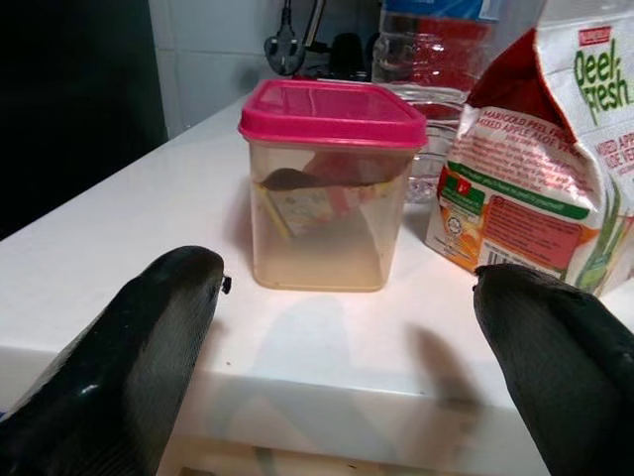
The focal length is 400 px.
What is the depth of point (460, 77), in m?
0.206
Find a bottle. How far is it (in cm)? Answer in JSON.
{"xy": [432, 45], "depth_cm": 19.9}
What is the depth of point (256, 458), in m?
0.149
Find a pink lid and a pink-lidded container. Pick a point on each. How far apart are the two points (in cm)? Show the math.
Pink lid: at (333, 116), depth ≈ 13.0 cm
Pink-lidded container: at (333, 146), depth ≈ 12.8 cm
Difference across the image ≈ 1.0 cm
Depth difference = 13.0 - 12.8 = 0.2 cm
Straight-line distance = √(difference across the image² + depth difference²) = √(1.0² + 0.2²) = 1.0 cm
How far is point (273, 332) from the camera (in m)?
0.138
